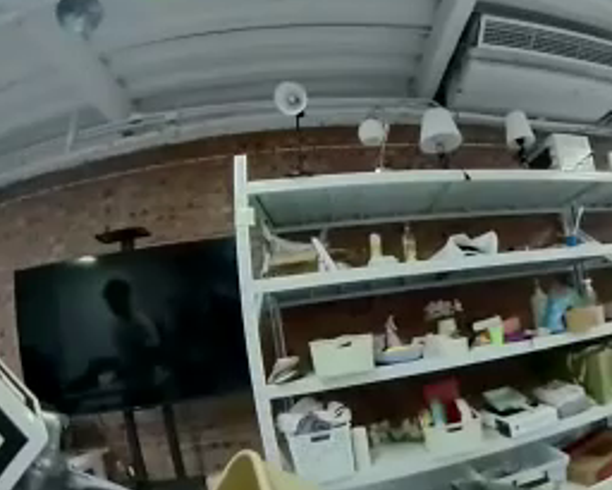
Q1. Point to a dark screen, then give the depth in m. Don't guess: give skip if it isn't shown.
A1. (132, 326), 1.75 m

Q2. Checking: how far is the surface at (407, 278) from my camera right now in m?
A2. Approx. 1.96 m

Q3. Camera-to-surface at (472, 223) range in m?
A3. Approx. 2.11 m

